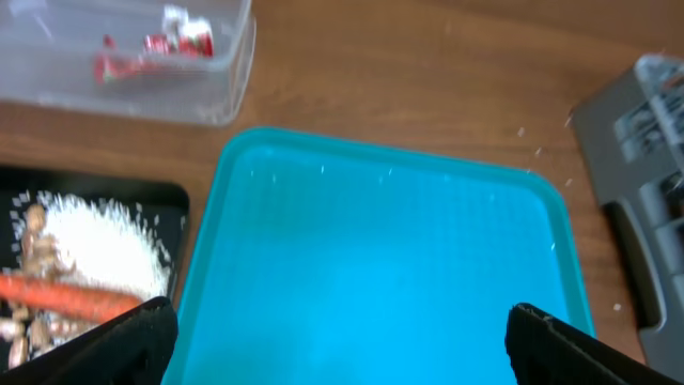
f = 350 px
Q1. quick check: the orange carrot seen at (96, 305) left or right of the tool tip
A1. left

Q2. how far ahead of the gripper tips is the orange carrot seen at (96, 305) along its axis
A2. 14.0 cm

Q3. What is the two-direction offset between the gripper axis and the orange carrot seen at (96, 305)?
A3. 20.0 cm left and 13.3 cm down

